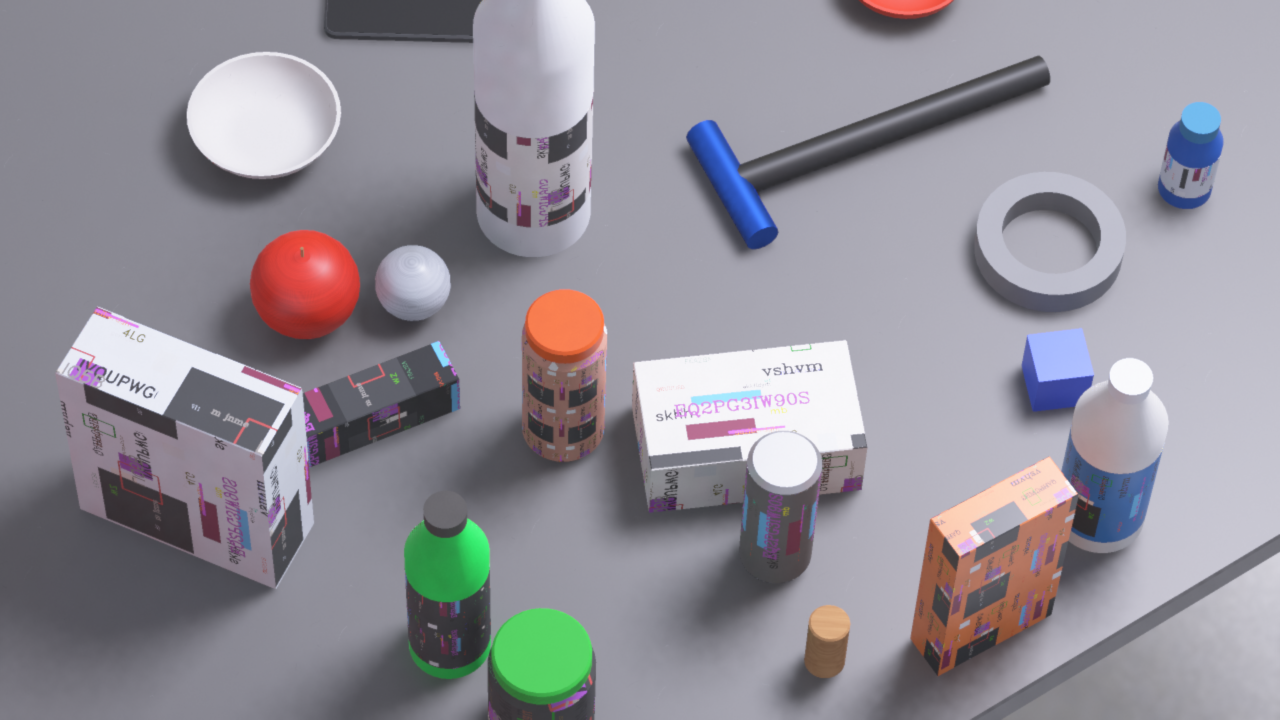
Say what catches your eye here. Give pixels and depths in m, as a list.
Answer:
- can (780,506): 2.806 m
- bowl (263,115): 3.114 m

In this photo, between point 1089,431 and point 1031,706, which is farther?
point 1031,706

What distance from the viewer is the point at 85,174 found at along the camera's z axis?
3.085 meters

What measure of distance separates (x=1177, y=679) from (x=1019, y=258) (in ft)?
2.783

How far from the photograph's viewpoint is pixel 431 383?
293.8 centimetres

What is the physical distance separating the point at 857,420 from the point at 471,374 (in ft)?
0.983

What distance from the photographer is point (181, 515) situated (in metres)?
2.859

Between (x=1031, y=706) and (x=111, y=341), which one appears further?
(x=1031, y=706)

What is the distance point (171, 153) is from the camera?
309.8cm

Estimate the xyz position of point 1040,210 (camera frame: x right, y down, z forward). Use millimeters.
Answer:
(310, -116, 3088)

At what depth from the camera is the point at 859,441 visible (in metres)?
2.898

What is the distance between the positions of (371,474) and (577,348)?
21.2 cm

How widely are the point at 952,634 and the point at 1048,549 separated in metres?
0.092

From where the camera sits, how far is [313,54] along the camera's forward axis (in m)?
3.153

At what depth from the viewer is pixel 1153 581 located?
291.1 centimetres

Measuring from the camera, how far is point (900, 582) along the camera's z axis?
290.5cm

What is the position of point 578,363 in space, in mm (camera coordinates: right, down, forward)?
(-44, 2, 2844)
